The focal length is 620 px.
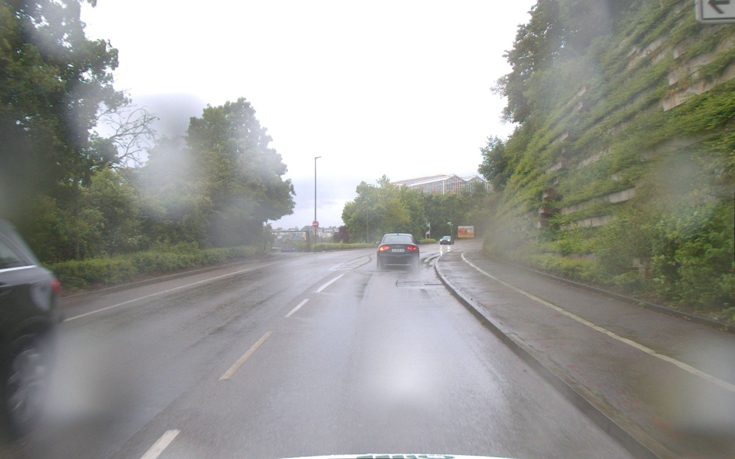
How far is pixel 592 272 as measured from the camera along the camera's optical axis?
13.9m

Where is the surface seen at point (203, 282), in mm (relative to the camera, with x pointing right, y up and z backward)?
(-4924, -1557, -17917)

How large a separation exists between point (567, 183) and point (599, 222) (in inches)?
149

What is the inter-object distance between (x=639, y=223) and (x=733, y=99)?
3393 millimetres

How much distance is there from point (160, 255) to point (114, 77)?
7.56 meters

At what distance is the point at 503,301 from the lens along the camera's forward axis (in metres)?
11.7

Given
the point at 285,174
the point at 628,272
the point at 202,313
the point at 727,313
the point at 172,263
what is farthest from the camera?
the point at 285,174

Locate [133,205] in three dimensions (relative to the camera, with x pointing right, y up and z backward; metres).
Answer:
(-7.42, 0.61, -19.08)

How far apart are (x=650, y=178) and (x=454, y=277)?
22.0ft

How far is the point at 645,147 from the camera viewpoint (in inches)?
555

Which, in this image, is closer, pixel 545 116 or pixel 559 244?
pixel 559 244

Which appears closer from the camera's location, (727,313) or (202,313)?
(727,313)

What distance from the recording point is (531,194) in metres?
26.7

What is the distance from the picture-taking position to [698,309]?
9256mm

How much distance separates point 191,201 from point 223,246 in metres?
5.51

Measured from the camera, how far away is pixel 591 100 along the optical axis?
2434cm

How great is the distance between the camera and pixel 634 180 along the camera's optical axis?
47.9 ft

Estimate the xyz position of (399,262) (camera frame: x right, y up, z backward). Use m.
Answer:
(1.01, -1.40, -24.41)

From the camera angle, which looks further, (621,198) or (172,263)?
(172,263)

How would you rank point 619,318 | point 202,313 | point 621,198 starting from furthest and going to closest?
point 621,198 > point 202,313 > point 619,318

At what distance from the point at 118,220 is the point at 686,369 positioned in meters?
16.7

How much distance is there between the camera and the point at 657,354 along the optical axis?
22.0 ft

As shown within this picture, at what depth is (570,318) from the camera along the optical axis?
940cm
